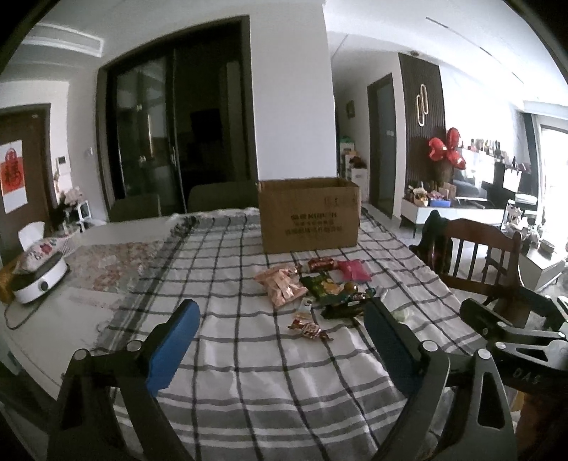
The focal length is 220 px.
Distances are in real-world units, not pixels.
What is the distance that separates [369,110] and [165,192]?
3308 mm

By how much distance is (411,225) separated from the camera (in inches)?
92.01

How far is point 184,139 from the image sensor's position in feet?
5.190

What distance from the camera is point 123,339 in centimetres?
26.2

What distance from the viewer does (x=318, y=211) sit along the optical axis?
47.8 cm

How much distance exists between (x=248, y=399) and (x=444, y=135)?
3.239m

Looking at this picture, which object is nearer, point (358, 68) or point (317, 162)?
point (317, 162)

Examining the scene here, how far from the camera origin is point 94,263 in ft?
1.677

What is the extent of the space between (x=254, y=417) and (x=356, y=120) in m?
4.536

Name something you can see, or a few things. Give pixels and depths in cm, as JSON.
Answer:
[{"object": "checked tablecloth", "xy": [249, 372], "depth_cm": 23.1}, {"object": "pink-orange bag", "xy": [280, 284], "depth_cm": 35.7}, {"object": "green bag", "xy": [325, 287], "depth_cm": 36.5}, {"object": "small red wrapped sweet", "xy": [309, 328], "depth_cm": 28.2}, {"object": "open cardboard box", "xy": [308, 215], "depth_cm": 48.0}, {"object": "floral mat", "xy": [114, 259], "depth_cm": 53.6}]

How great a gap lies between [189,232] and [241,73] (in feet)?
4.664

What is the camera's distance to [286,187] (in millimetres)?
591

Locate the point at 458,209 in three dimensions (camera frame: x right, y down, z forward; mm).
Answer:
(2191, -395, 2029)

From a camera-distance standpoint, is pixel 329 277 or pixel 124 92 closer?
pixel 329 277

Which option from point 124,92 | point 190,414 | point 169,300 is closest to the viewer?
point 190,414

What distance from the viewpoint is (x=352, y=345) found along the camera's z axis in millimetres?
253

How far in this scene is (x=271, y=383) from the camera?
216 mm

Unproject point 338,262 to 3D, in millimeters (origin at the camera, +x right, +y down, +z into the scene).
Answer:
(118, 45, 443)
